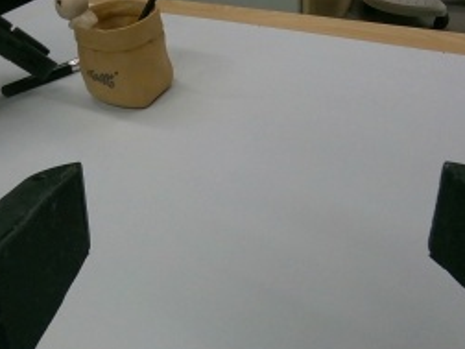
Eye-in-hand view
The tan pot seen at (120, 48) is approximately 7.7 centimeters in width.
